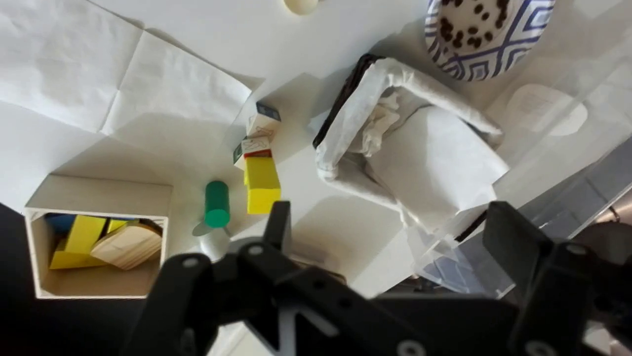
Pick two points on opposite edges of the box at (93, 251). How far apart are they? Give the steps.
Actual size ≈ 14.5 cm
Endpoints: (90, 298), (99, 179)
Size in the image = sqrt((99 - 90)^2 + (298 - 179)^2) = 119 px
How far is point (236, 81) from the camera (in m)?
0.396
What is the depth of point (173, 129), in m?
0.408
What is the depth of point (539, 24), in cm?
42.2
